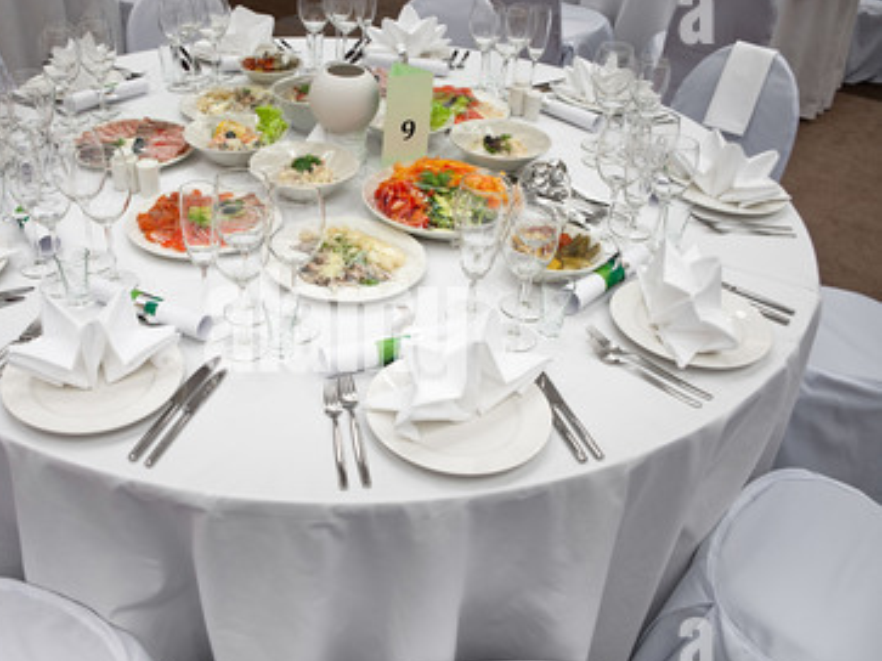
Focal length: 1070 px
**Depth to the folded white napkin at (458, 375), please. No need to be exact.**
Looks like 122 centimetres.

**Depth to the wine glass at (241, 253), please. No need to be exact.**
Looks like 137 centimetres.

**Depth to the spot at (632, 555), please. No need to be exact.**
Looks like 134 centimetres.

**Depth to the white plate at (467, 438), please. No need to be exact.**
Looks like 121 centimetres.

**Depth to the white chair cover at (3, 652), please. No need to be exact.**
Looks like 128 centimetres.

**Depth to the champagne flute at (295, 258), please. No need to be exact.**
Looks like 139 centimetres.

